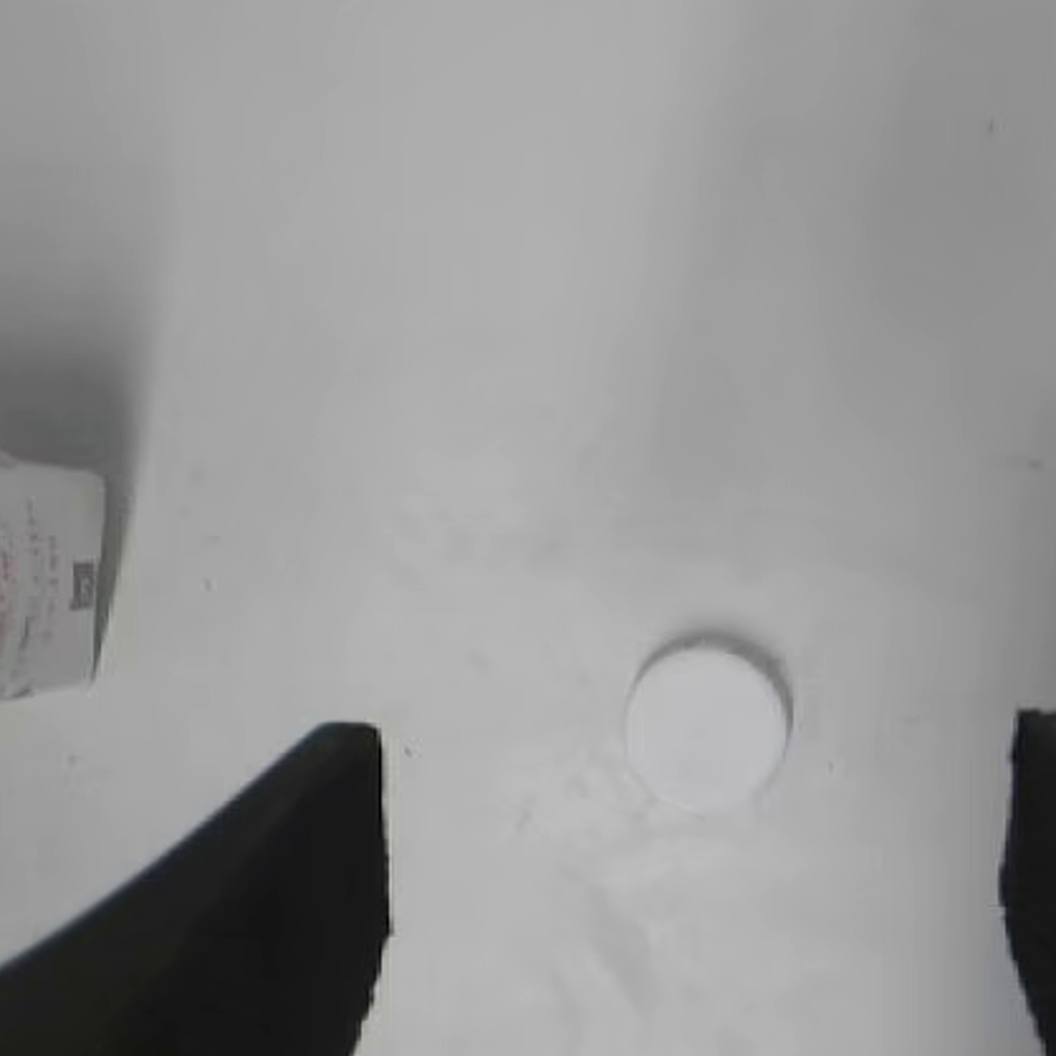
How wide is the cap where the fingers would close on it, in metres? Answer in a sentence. It's about 0.040 m across.
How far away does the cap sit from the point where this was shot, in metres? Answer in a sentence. The depth is 0.296 m.
